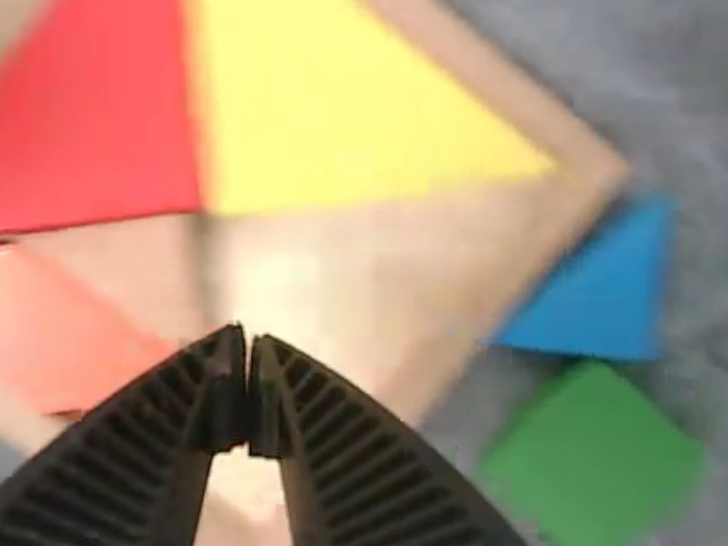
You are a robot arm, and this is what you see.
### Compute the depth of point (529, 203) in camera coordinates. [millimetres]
Point (529, 203) sits about 167 millimetres away.

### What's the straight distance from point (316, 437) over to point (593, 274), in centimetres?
Roughly 8.6 centimetres in a straight line.

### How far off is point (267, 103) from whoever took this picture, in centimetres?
It's roughly 15.4 centimetres from the lens.

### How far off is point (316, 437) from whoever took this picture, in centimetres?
Around 10.3 centimetres.

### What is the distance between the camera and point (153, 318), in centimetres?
It's about 16.2 centimetres away.

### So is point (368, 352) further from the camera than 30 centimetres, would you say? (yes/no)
No

